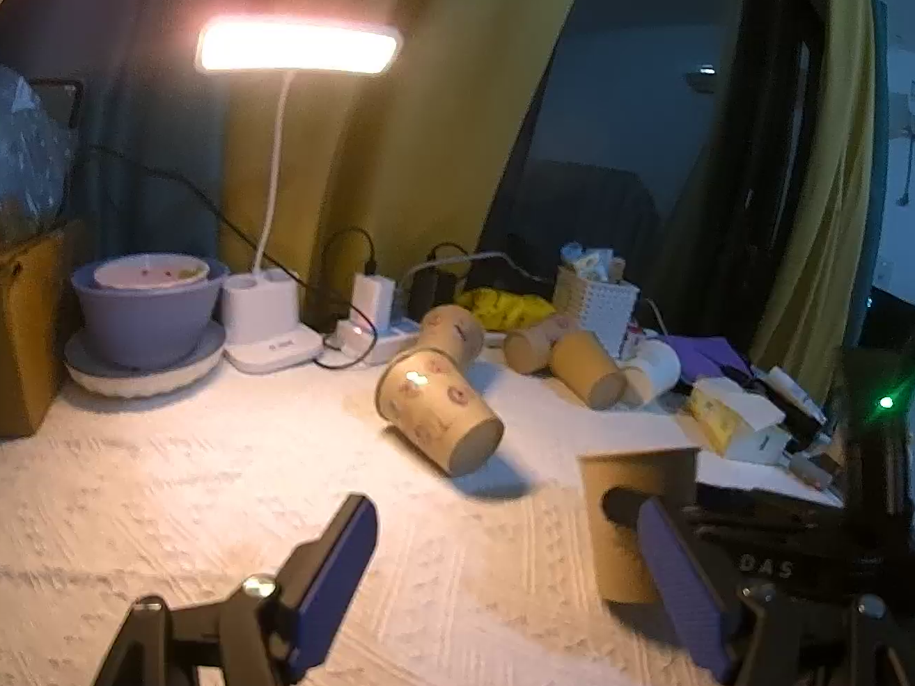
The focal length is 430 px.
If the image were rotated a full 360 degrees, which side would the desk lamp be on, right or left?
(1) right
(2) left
(2)
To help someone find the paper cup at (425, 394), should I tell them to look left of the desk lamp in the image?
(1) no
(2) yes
(1)
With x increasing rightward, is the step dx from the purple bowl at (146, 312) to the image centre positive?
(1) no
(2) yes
(2)
